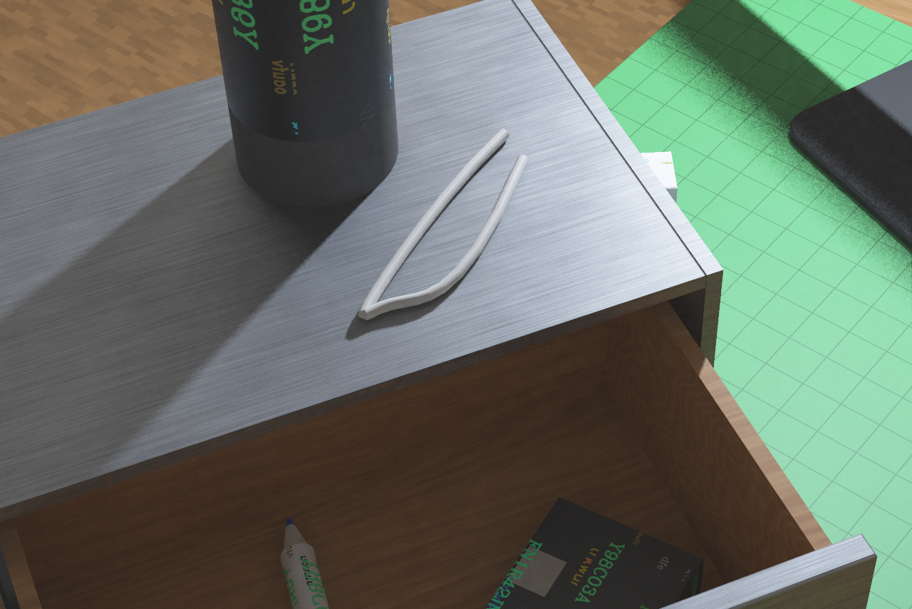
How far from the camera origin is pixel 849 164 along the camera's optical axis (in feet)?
4.96

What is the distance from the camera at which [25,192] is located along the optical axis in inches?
35.50

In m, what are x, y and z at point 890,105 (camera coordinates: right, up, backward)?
(0.346, 0.158, -1.558)

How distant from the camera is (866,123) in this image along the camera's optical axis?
1544mm

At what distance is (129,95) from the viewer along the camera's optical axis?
2574mm

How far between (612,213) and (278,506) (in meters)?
0.22

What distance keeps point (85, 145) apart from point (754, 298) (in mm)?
648

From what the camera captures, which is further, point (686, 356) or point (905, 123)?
point (905, 123)

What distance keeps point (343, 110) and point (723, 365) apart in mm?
603

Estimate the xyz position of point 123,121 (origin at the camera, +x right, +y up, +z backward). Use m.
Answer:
(-0.158, 0.087, -0.933)

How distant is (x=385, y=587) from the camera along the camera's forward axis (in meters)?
0.91

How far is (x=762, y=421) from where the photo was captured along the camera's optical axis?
1354 mm

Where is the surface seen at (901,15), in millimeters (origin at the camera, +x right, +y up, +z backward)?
(464, 301, -2040)

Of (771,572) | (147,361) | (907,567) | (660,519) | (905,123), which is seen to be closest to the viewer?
(771,572)

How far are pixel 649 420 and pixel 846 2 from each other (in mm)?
823

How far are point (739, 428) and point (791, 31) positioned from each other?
86.5 cm

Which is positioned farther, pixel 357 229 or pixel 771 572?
pixel 357 229

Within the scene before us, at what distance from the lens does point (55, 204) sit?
2.938ft

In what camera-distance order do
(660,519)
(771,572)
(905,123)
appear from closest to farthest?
(771,572) < (660,519) < (905,123)

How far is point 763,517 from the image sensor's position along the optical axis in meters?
0.84

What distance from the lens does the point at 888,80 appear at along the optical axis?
157.9cm

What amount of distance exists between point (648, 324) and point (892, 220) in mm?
621

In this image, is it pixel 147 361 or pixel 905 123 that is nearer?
pixel 147 361
